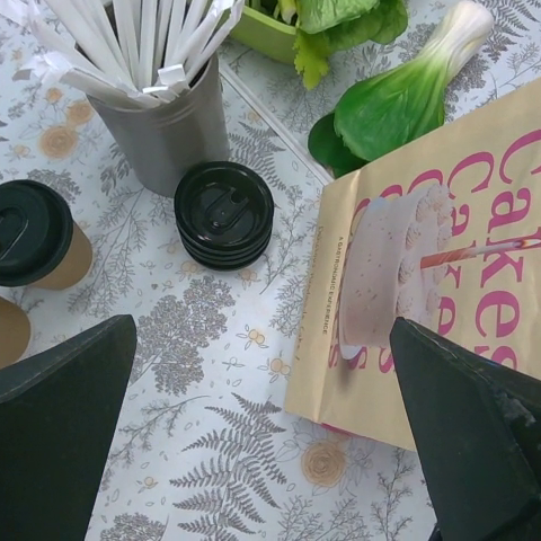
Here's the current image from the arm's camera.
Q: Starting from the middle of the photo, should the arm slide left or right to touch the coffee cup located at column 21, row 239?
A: Left.
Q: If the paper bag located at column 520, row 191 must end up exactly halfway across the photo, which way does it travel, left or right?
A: Left.
